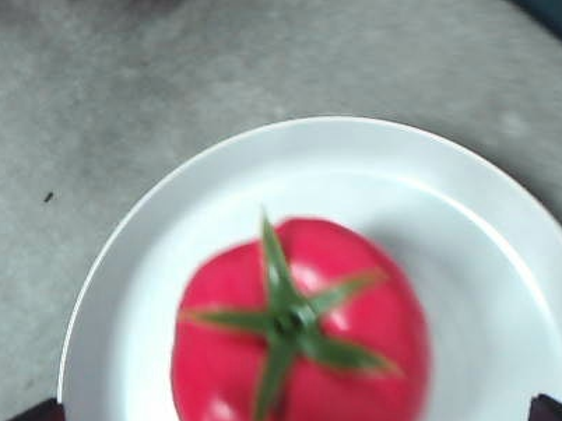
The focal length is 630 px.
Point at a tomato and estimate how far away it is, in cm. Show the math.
Pixel: (302, 357)
Opposite edges: (172, 358), (429, 358)
Span in the image = 429 - 172 = 257 px
Actual span ≈ 7.3 cm
Distance from the camera = focal length × actual span / span in the image = 630 × 7.3 / 257 = 17.9 cm
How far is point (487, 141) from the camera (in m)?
0.229
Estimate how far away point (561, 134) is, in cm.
22.3
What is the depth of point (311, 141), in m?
0.231
